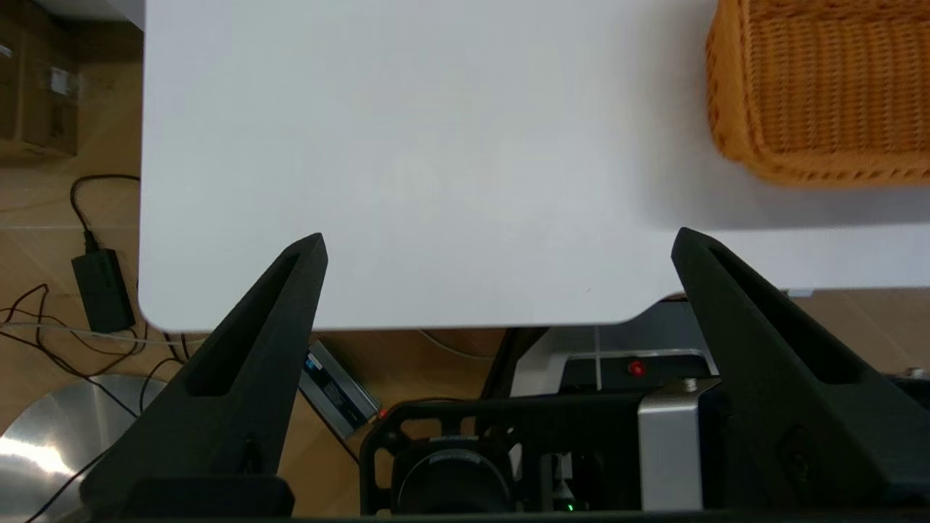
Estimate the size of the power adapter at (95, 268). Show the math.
Real size ≈ 23.5 cm
Edge pixels: (85, 232), (115, 331)
Apparent size = √((115 − 85)² + (331 − 232)²) = 103 px
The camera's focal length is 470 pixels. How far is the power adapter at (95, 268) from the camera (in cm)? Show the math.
Distance = focal length × real size ÷ apparent size = 470 × 23.5 ÷ 103 = 107.2 cm
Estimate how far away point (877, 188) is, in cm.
41.1
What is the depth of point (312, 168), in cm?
39.4
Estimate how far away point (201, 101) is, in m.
0.392
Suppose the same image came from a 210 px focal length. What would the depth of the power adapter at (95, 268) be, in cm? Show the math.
Distance = focal length × real size ÷ apparent size = 210 × 23.5 ÷ 103 = 47.9 cm
